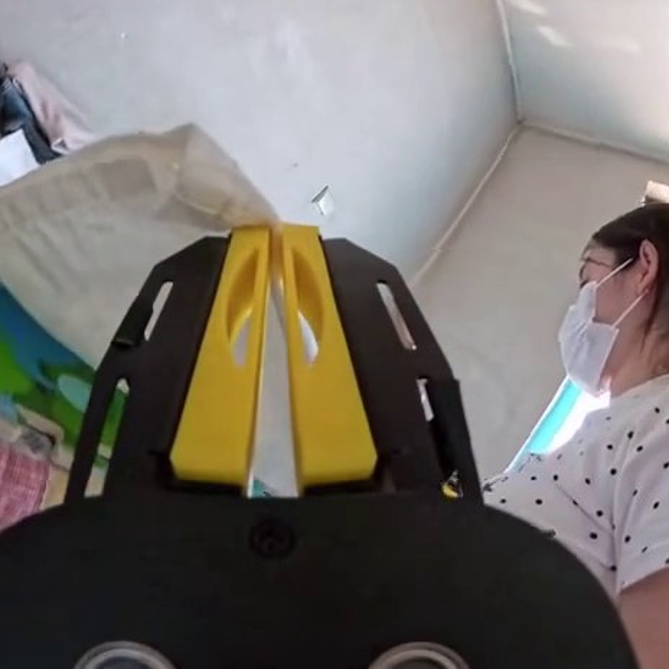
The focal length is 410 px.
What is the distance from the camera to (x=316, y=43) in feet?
5.053

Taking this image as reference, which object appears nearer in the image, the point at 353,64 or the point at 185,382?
the point at 185,382

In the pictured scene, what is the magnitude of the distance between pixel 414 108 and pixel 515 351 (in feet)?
6.481

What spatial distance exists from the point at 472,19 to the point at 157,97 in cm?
239.4

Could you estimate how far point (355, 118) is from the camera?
1983 millimetres

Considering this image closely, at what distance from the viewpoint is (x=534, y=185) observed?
11.338 feet

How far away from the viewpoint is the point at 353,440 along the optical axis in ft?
0.243

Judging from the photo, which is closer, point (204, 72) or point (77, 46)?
point (77, 46)

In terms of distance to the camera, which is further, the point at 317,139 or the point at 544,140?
the point at 544,140

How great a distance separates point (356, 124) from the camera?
2018 millimetres

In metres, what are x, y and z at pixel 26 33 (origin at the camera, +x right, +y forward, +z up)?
(-0.972, 0.788, 0.883)

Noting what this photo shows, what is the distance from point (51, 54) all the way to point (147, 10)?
1.251 ft

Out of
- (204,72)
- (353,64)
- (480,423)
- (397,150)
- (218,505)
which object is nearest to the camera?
(218,505)

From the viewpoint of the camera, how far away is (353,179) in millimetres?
2231

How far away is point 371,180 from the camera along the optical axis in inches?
92.90

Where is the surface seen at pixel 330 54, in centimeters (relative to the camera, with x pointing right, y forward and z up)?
(1.2, 162.8, 131.8)

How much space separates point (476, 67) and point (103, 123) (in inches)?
108.08

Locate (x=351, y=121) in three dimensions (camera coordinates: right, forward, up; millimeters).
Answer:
(110, 1970, 1119)

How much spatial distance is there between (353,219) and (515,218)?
1.853 meters

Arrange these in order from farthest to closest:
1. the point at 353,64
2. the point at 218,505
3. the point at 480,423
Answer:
the point at 480,423
the point at 353,64
the point at 218,505

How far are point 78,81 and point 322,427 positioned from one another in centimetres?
151.3

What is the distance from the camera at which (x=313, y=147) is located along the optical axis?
1.893 metres

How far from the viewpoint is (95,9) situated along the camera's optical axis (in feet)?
2.892
